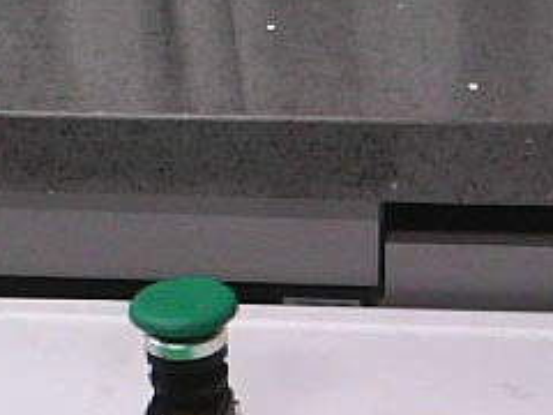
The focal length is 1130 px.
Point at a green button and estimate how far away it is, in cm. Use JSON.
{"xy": [194, 307], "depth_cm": 39.2}
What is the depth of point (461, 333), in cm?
52.5
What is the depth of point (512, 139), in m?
0.493
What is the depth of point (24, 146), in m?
0.524
